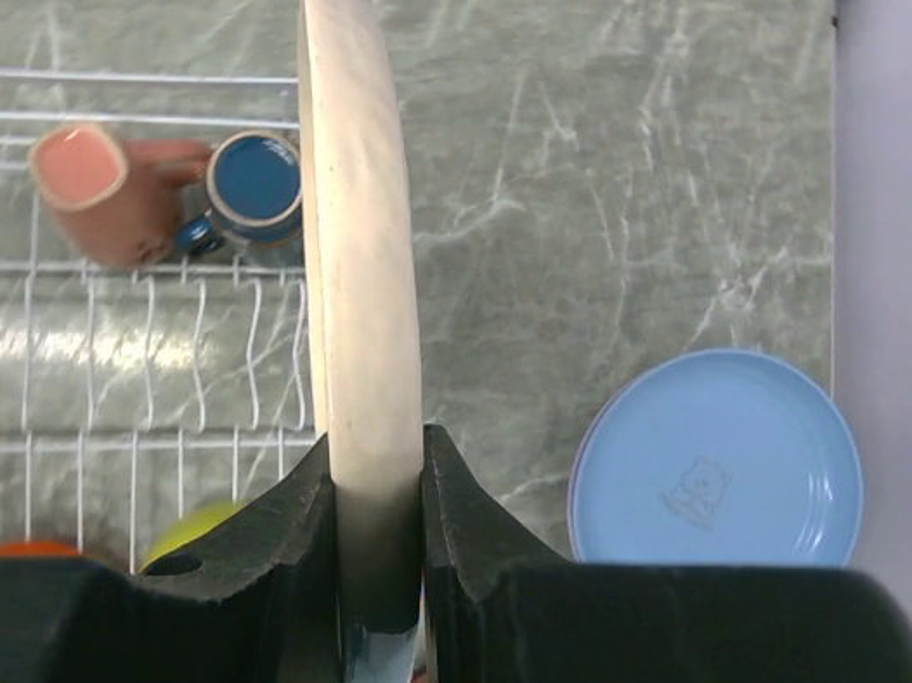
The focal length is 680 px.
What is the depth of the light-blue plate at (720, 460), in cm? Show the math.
True size: about 19.1 cm
Edge pixels: (578, 457), (857, 457)
Size in pixels = 857 - 578 = 279 px
Depth = focal length * true size / size in pixels = 680 * 19.1 / 279 = 46.6 cm
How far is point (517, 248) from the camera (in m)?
0.47
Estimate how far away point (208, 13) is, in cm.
45.3
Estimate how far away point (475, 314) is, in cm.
46.4
